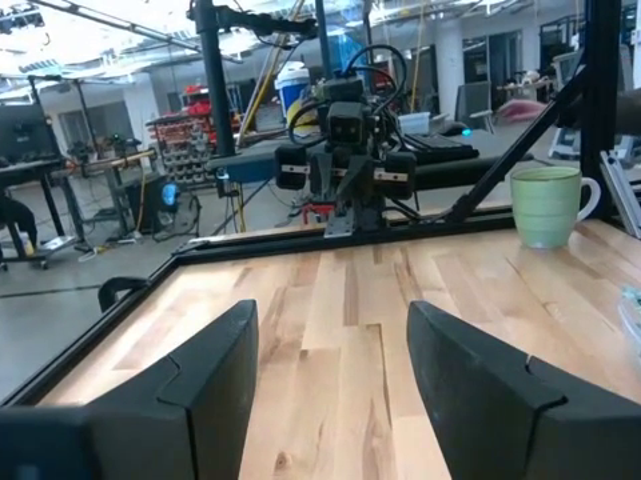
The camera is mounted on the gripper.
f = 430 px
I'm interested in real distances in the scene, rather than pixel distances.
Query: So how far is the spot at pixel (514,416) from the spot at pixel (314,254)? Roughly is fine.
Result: The spot at pixel (314,254) lies at a distance from the spot at pixel (514,416) of about 19 in.
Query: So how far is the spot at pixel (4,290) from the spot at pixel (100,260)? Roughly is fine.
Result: The spot at pixel (100,260) lies at a distance from the spot at pixel (4,290) of about 26 in.
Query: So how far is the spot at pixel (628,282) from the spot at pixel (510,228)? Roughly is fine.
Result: The spot at pixel (510,228) lies at a distance from the spot at pixel (628,282) of about 6 in.
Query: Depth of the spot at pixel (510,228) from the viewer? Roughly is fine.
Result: Looking through the camera, the spot at pixel (510,228) is about 21 in away.
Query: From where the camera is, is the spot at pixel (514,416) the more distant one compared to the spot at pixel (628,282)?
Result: no
